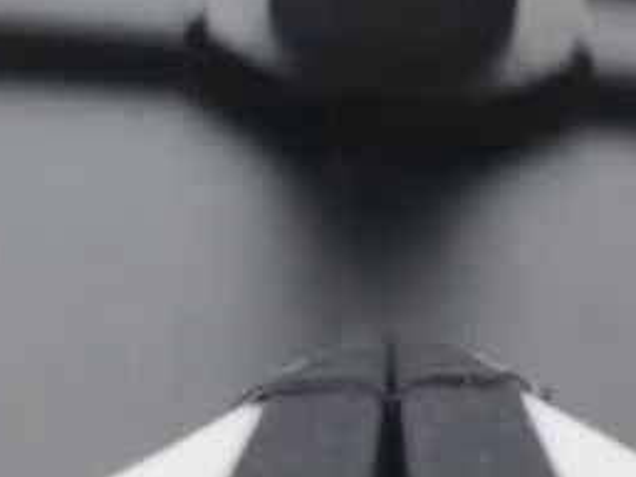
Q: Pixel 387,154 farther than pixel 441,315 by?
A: 10.2 cm
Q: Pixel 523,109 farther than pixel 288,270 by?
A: 11.3 cm
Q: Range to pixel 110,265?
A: 61.6 cm
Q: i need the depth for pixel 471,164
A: 69.3 cm
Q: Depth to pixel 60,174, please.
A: 67.1 cm
